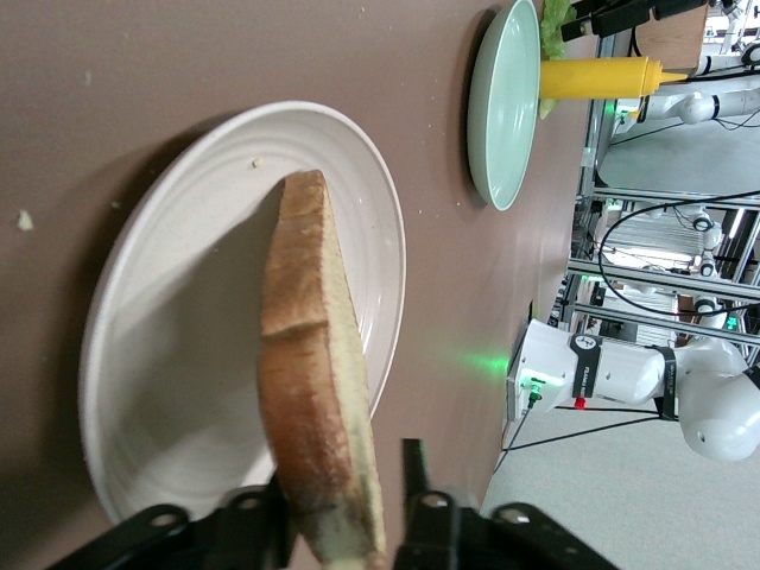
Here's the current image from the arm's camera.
[INFO] the blue plate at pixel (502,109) vertical misalignment, end effector frame: 9.0 inches up
[INFO] the bread slice vertical misalignment, end effector frame: 1.9 inches up
[INFO] sideways offset of the blue plate from fingertips: 5.5 inches to the right
[INFO] axial distance tip to the blue plate: 14.1 inches
[INFO] the bread slice depth (from camera): 4.4 inches
